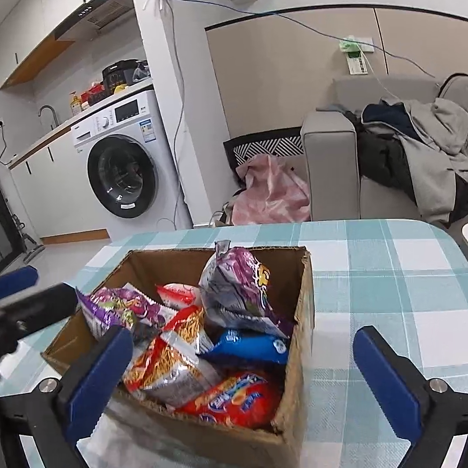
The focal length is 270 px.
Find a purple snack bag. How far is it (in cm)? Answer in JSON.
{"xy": [234, 282], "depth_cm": 16.4}
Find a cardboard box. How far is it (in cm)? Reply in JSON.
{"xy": [275, 451], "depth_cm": 10.1}
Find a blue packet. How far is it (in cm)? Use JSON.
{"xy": [236, 346], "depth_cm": 16.5}
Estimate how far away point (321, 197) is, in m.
0.943
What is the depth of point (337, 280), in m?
0.320
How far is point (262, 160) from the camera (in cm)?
152.3
